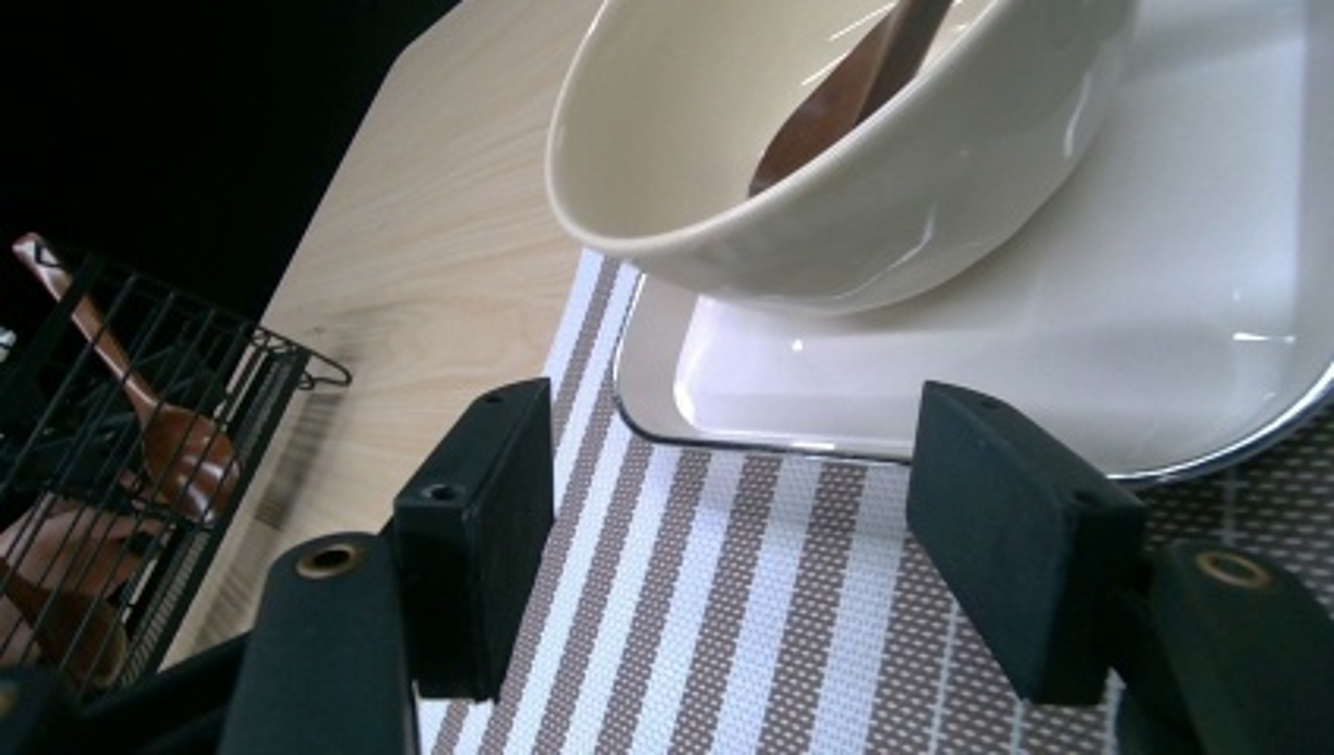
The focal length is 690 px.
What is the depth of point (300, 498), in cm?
37.4
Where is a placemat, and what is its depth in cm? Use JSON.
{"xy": [747, 624], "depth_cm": 15.3}
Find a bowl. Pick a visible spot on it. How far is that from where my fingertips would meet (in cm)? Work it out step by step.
Where the fingertips would meet: pixel (719, 430), depth ≈ 11.2 cm
Bowl: pixel (693, 73), depth ≈ 18.0 cm
Forward = object depth − fingertip depth = 18.0 − 11.2 = 6.8 cm
Right of the fingertips ≈ -0.1 cm
Down from the fingertips ≈ -8.9 cm
Distance = √(forward² + right² + down²) = √(6.8² + (-0.1)² + (-8.9)²) = 11.2 cm
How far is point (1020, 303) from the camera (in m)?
0.138
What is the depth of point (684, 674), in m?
0.159
